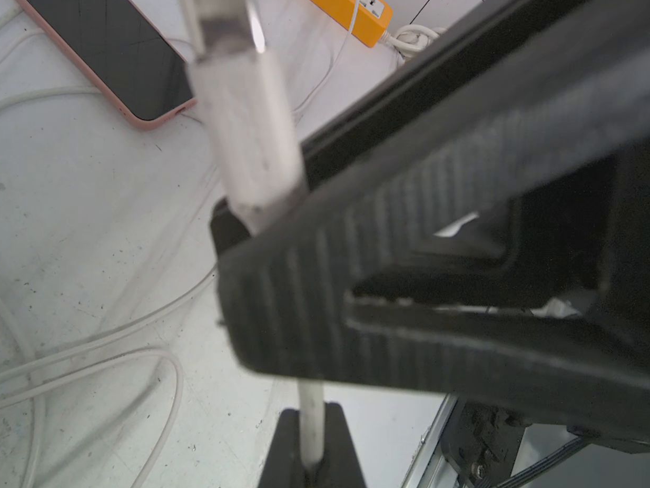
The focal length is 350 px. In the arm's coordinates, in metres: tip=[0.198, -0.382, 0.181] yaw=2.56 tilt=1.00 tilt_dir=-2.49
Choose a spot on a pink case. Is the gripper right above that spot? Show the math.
Pink case: pixel (102, 33)
Going straight down, the gripper lands at: (182, 411)
Gap right in the image ≈ -0.098 m
Gap up in the image ≈ 0.247 m
Image right, in the arm's axes = (cos(yaw), sin(yaw)) = (cos(2.56), sin(2.56)) = (-0.836, 0.549)
Image up, in the arm's axes = (-sin(yaw), cos(yaw)) = (-0.549, -0.836)
Move = gap right * image right + gap up * image up = -0.098 * (-0.836, 0.549) + 0.247 * (-0.549, -0.836) = (-0.054, -0.260) m
Goal = tip + move = (0.198, -0.382) + (-0.054, -0.260) = (0.144, -0.642) m
Length of the move = sqrt((-0.054)^2 + (-0.260)^2) = 0.266 m
Lined up (within 0.02 m)? 0.266 >= 0.02, so no
